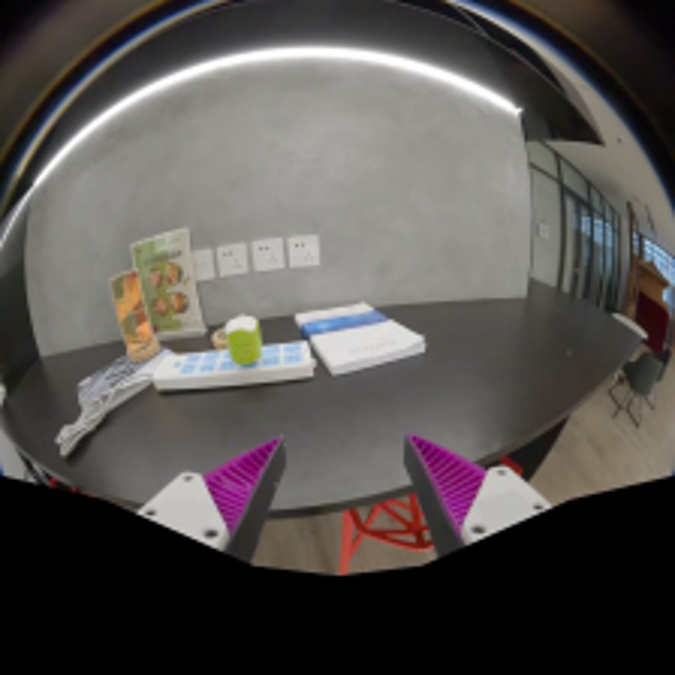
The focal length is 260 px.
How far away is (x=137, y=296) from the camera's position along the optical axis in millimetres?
500

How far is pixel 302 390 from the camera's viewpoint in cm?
44.3

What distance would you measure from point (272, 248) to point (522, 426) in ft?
2.34

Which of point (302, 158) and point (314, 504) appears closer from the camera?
point (314, 504)

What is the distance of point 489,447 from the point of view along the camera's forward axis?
11.36 inches

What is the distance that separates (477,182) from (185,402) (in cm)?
107.0

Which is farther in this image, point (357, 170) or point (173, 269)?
point (357, 170)

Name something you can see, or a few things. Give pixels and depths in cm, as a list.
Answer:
- dark table (363, 408): 39.3 cm
- green cup (245, 348): 43.1 cm
- red chair (387, 534): 36.1 cm

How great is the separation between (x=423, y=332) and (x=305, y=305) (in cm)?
35.3

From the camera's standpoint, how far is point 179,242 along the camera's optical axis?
0.58 m

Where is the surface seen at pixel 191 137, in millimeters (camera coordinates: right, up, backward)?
(-431, 586, -499)

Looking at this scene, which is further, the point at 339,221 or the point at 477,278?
the point at 477,278

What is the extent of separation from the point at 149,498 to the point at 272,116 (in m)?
0.90

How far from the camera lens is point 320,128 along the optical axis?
1.898 feet

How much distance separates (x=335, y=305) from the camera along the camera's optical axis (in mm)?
804

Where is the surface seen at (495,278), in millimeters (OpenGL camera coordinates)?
(619, 228, -884)

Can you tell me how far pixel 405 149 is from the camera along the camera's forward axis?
644mm

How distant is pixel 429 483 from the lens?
0.10 m
